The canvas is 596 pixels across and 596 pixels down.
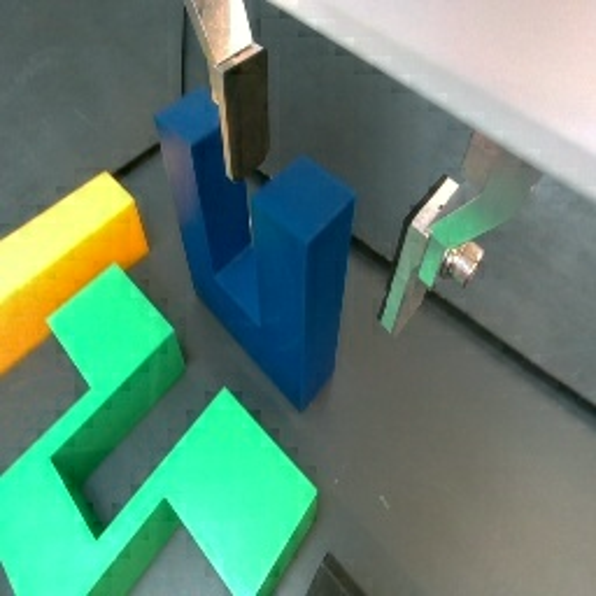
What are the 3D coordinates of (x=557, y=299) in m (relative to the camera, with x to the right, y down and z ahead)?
(0.154, -0.001, 0.208)

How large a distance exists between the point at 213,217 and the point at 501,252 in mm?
173

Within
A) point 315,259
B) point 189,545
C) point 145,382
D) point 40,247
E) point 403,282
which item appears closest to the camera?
point 403,282

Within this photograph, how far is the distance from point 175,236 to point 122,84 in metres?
0.122

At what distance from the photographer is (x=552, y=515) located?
0.180m

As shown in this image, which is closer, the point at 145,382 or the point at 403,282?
the point at 403,282

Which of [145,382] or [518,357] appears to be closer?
[145,382]

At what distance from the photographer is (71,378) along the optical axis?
219 mm

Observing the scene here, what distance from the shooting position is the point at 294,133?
0.959 ft

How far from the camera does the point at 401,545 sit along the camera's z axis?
17.4cm

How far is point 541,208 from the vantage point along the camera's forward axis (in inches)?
8.41

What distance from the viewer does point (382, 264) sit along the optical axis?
0.264 meters

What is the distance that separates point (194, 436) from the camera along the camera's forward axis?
170 millimetres

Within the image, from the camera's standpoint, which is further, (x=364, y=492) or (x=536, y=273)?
(x=536, y=273)

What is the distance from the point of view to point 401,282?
0.119m

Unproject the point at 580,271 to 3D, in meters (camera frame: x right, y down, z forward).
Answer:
(0.164, -0.012, 0.204)

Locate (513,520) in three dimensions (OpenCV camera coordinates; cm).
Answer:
(11.0, 8.2, 17.9)

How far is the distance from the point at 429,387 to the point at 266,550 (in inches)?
4.77

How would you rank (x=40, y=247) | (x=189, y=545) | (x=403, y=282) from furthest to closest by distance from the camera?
(x=40, y=247) → (x=189, y=545) → (x=403, y=282)

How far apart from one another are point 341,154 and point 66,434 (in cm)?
21.9

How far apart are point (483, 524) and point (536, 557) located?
24 millimetres

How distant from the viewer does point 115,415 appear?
0.189 m

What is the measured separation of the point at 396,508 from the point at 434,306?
10.8cm
